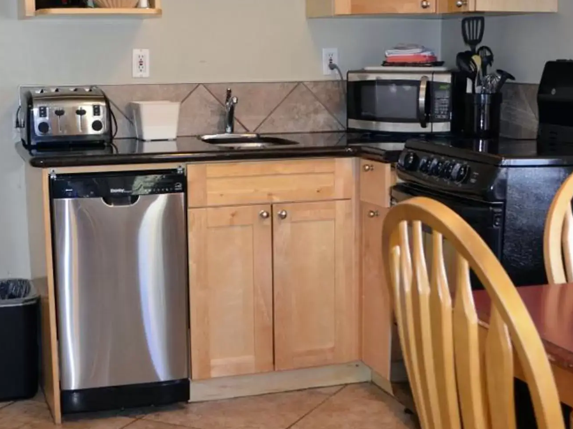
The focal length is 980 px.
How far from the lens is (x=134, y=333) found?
335 cm

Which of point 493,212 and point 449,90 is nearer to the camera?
point 493,212

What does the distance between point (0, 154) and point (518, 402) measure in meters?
2.14

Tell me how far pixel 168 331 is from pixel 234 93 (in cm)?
111

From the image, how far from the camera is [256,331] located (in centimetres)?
351

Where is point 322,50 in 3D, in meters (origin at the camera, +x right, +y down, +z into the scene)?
(0.15, -0.68, 4.11)

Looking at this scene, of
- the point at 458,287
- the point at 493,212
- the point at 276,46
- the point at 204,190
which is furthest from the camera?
the point at 276,46

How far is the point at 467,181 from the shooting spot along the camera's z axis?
2926mm

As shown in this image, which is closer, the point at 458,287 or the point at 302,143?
the point at 458,287

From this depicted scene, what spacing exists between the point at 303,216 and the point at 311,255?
15 centimetres

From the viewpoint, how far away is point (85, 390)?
3336mm

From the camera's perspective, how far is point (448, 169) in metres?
3.01

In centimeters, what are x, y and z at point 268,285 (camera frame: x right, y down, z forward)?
(-7, 25, 350)

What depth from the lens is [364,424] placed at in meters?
3.31

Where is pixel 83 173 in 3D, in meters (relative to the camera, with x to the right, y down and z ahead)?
(-0.66, -0.14, 3.21)

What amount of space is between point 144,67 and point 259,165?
78cm

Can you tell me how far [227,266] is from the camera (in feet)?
11.3

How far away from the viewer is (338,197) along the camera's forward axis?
11.6 ft

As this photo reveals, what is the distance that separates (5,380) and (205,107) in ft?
4.32

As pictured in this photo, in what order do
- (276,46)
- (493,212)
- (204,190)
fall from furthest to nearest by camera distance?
1. (276,46)
2. (204,190)
3. (493,212)

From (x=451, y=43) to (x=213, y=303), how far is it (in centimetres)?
160

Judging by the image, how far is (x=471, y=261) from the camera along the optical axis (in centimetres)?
136
